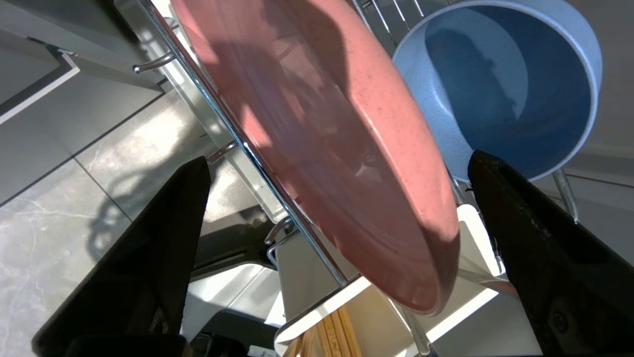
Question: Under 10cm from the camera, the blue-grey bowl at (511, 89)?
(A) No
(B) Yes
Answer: A

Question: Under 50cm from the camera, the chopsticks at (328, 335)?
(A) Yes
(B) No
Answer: A

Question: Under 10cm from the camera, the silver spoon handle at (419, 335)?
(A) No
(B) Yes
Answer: A

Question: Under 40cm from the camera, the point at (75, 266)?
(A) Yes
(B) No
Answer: B

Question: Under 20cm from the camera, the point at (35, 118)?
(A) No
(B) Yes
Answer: A

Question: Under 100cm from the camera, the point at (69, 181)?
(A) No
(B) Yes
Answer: B

